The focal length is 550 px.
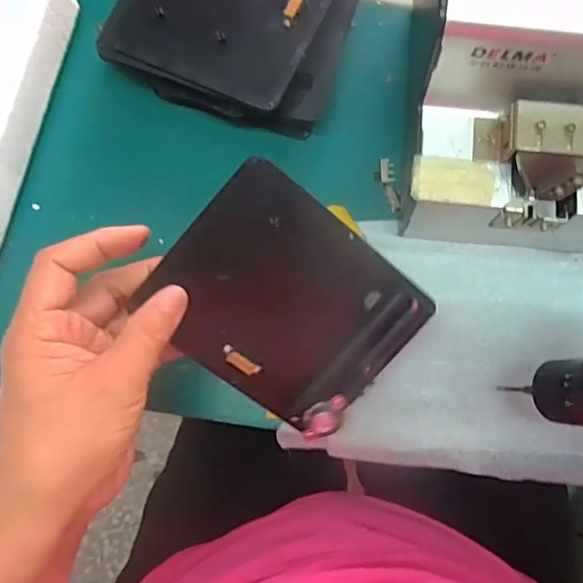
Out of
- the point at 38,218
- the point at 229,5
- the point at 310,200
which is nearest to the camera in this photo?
the point at 310,200

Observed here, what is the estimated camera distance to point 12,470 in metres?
0.260

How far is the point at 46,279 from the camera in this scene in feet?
0.906

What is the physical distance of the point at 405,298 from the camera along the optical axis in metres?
0.290

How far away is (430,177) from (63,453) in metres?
0.210

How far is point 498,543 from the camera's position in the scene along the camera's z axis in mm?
627

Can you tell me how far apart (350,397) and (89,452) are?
0.132 metres

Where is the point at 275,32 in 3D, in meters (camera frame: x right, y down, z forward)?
(-0.008, -0.159, 0.327)

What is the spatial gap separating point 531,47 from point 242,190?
0.498 ft

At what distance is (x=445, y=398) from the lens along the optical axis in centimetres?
33.1

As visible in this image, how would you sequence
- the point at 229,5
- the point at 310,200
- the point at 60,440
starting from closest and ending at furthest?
the point at 60,440 → the point at 310,200 → the point at 229,5

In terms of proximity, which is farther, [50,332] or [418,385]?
[418,385]

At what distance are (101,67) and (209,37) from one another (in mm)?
92

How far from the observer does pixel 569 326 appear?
1.093ft

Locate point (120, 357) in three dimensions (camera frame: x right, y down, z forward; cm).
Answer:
(-7.6, 2.9, 26.9)

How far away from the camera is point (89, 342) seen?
29.8 centimetres

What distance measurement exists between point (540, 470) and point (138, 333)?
0.781 ft

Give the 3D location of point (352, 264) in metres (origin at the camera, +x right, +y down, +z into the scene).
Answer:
(0.035, -0.016, 0.296)

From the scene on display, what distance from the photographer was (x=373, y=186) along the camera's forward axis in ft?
1.153

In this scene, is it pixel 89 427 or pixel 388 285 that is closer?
pixel 89 427

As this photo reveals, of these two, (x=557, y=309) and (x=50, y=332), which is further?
(x=557, y=309)

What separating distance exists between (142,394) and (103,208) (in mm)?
148

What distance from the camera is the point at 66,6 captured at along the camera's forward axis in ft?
1.217
